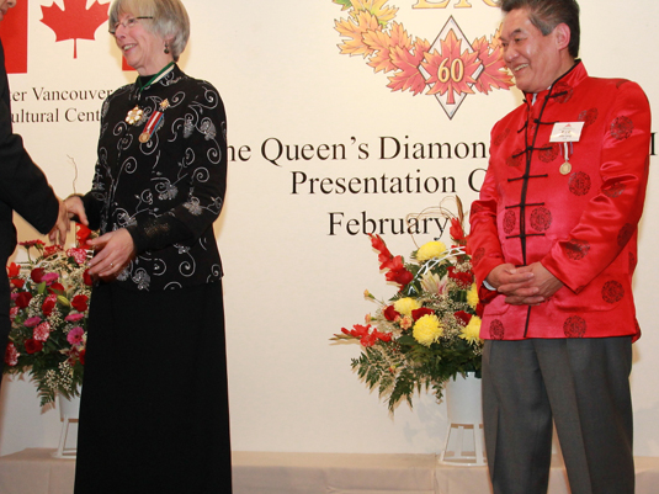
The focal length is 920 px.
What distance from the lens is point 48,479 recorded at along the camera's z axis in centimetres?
338

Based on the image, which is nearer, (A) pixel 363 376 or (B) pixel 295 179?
(A) pixel 363 376

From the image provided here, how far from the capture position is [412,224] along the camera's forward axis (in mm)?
3771

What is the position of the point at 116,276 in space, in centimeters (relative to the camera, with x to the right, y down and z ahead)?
(-61, 9, 266)

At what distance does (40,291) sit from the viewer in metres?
3.57

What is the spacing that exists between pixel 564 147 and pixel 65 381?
2.06 meters

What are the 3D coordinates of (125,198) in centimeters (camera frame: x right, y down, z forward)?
(-58, -13, 266)

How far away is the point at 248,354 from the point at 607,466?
183 centimetres

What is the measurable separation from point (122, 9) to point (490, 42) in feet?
5.50

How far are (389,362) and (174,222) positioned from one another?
1.09m

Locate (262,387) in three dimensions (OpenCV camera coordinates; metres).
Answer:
(-0.28, 0.58, 3.82)

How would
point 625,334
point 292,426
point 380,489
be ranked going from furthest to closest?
point 292,426, point 380,489, point 625,334

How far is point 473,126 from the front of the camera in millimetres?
3788

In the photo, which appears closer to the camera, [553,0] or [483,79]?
[553,0]

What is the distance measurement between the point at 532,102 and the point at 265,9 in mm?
1690

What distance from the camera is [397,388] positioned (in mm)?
3229

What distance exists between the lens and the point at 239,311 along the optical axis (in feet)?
12.7

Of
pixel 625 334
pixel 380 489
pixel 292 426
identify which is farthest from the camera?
pixel 292 426

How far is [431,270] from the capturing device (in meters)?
3.31

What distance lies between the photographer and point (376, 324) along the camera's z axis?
3397 millimetres

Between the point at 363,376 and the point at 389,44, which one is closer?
the point at 363,376

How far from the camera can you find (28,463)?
3.40m

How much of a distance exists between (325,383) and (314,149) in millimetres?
971
